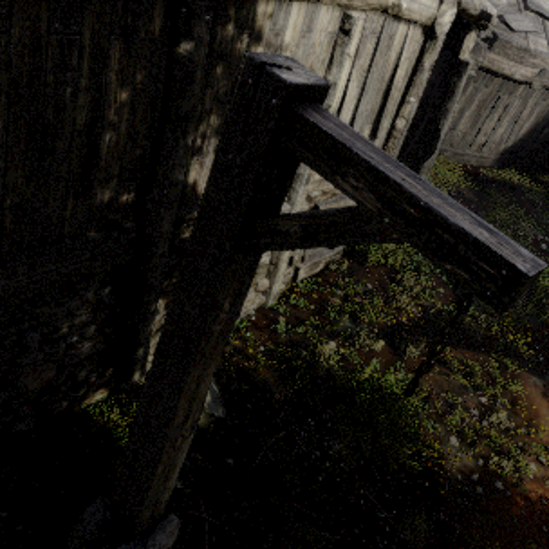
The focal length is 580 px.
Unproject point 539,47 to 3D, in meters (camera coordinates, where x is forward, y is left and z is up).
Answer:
(13.38, -6.59, 5.64)

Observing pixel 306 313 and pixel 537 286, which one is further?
pixel 537 286

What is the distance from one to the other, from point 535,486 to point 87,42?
23.8 ft

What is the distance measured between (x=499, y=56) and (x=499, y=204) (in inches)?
136

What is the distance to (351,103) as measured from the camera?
718 centimetres

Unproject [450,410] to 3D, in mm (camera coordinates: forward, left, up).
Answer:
(8000, -2507, -1908)

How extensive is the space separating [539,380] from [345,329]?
11.0ft

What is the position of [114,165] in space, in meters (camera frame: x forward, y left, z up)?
(4.87, 1.27, 0.90)

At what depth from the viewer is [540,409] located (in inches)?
337

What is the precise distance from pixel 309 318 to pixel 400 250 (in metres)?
2.64

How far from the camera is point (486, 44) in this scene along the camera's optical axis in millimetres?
12594

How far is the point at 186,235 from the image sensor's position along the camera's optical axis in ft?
20.0

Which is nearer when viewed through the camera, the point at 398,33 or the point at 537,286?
the point at 398,33

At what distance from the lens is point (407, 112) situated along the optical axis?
8595 mm

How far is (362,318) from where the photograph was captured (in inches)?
348

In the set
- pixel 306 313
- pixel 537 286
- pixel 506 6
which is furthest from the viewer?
pixel 506 6

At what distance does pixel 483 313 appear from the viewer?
9998 mm

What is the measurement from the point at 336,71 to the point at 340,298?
12.7ft

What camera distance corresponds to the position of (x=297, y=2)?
17.7ft

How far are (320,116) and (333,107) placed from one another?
14.9ft

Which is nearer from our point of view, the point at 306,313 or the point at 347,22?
the point at 347,22

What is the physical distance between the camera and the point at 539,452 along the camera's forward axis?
787cm

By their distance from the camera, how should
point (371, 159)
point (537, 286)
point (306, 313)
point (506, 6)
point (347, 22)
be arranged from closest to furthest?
point (371, 159) < point (347, 22) < point (306, 313) < point (537, 286) < point (506, 6)
